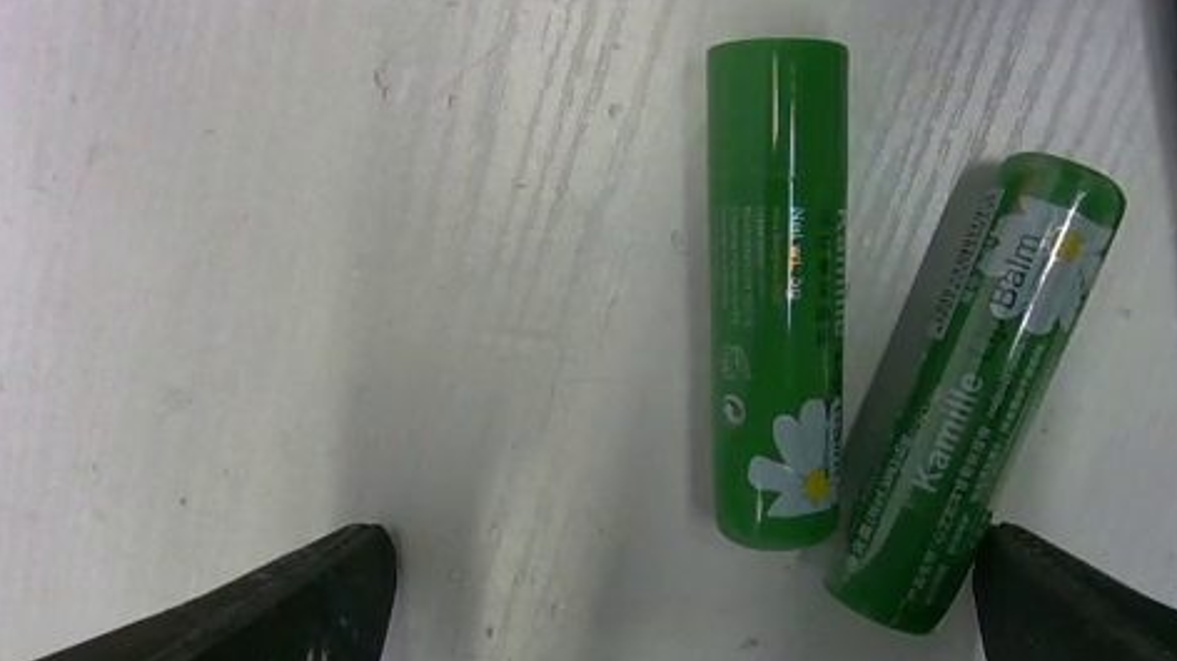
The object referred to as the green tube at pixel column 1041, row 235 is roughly three inches long.
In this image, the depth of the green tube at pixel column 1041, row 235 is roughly five inches.
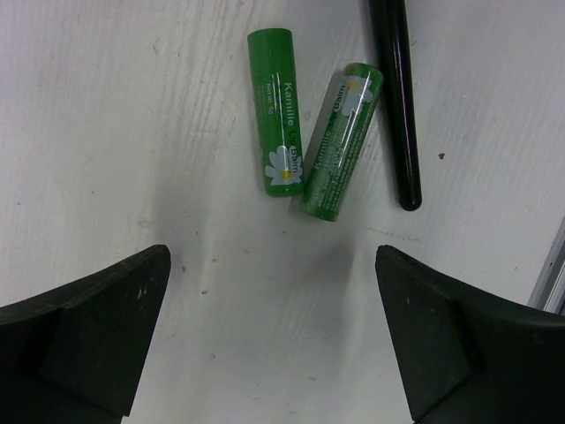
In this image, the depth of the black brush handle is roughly six inches.
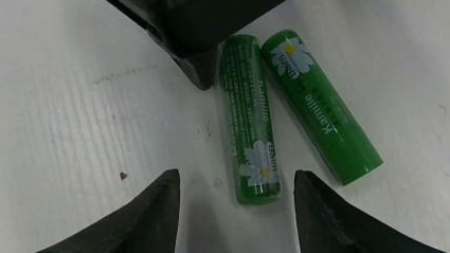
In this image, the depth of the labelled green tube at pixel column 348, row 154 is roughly six inches.
